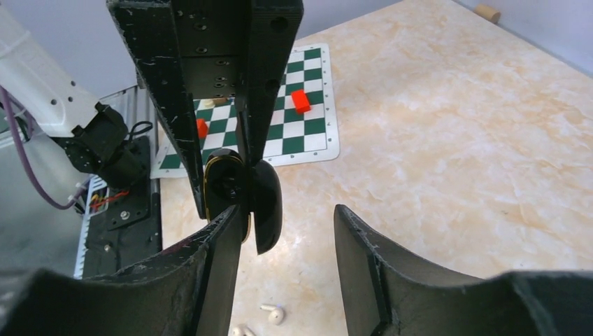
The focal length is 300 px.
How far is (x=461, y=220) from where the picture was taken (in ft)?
1.226

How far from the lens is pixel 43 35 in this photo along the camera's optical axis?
597mm

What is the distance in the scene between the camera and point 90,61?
0.660 m

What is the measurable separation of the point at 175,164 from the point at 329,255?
0.319m

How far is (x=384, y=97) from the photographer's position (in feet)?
1.748

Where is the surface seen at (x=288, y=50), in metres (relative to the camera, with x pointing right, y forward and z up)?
(-0.004, 0.137, 0.054)

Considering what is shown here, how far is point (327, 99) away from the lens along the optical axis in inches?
21.96

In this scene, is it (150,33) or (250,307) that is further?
(250,307)

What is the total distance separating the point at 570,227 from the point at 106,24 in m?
0.846

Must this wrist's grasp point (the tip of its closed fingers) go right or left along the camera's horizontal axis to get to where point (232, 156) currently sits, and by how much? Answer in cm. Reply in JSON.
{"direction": "left", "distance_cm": 3.0}

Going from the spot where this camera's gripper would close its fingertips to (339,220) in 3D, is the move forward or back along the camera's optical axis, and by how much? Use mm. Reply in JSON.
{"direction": "back", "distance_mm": 23}

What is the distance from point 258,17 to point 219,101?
52.8 cm

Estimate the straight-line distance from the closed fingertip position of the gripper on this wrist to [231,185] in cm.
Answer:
3.4

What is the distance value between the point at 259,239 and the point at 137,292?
111 millimetres

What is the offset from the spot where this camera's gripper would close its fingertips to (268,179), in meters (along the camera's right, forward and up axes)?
(-0.011, 0.010, 0.016)

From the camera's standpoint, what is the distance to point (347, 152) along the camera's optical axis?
47.6 cm

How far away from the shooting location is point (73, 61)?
64.9cm

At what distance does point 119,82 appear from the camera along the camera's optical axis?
0.716 meters

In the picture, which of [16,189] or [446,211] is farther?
[16,189]

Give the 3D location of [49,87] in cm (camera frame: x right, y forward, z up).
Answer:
(-30.1, 36.4, 10.0)

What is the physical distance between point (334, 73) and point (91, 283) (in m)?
0.609

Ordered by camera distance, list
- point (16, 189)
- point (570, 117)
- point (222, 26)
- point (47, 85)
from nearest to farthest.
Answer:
point (222, 26) → point (47, 85) → point (570, 117) → point (16, 189)

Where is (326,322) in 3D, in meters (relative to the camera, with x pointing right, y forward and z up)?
(0.034, 0.336, -0.170)

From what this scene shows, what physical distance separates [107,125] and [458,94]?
554mm

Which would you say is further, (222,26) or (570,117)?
(570,117)

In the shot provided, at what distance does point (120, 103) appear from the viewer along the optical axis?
0.696m

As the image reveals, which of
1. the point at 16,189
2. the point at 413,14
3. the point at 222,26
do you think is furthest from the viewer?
the point at 413,14
